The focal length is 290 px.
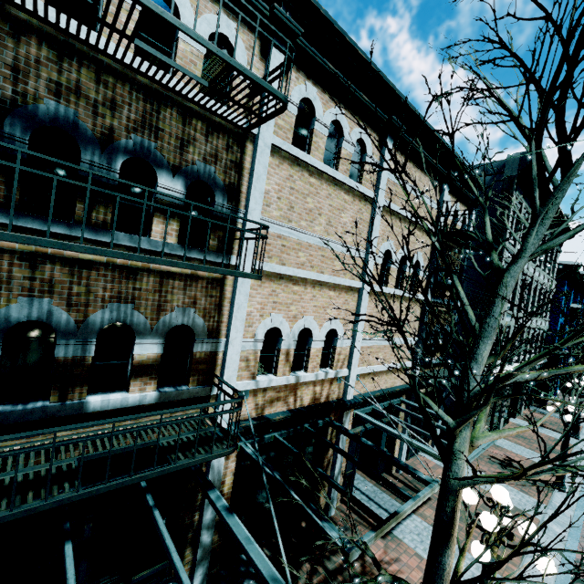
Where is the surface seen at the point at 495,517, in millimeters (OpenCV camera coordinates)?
(3001, 3338, 4316)

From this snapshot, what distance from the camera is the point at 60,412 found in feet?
13.3

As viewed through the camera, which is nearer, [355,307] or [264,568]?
[264,568]

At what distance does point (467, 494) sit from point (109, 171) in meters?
7.53

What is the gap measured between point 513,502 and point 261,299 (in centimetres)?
1182

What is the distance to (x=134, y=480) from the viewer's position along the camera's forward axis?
11.5 ft

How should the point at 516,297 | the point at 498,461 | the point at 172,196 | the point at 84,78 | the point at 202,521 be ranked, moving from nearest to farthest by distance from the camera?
1. the point at 172,196
2. the point at 84,78
3. the point at 202,521
4. the point at 498,461
5. the point at 516,297

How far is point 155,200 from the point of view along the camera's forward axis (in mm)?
4629

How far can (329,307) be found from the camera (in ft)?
24.8

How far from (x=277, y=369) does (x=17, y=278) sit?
4.73m

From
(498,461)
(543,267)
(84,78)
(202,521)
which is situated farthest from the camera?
(543,267)

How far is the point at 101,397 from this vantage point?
4438 millimetres

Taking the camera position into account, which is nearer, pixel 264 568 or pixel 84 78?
pixel 264 568

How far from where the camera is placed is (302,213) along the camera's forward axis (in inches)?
260

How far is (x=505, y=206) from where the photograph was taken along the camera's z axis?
43.4 feet

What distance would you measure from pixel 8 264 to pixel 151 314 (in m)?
1.82

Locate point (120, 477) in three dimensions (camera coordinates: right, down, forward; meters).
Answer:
(-2.75, 2.99, 4.70)

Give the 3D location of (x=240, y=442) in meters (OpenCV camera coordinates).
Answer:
(-1.10, 3.19, 6.21)

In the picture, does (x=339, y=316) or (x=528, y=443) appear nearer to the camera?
(x=339, y=316)

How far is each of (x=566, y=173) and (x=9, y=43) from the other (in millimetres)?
6850

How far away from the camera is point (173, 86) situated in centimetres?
439

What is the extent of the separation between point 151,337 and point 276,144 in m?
4.31

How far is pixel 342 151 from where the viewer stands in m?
7.21
